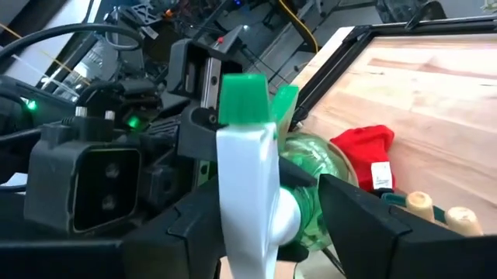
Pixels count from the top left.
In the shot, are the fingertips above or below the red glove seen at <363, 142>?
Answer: The fingertips appear below the red glove seen at <363, 142> in the shot.
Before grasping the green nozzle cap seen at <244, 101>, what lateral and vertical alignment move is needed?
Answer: Approximately 1.3cm left and 4.1cm up.
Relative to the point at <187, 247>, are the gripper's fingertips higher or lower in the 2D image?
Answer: In the 2D image, the gripper's fingertips appear higher than the point at <187, 247>.
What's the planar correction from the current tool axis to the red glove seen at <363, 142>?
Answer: You'd move 16.9cm right and 9.4cm down.
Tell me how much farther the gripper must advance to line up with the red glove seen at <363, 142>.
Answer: Approximately 28.8cm.
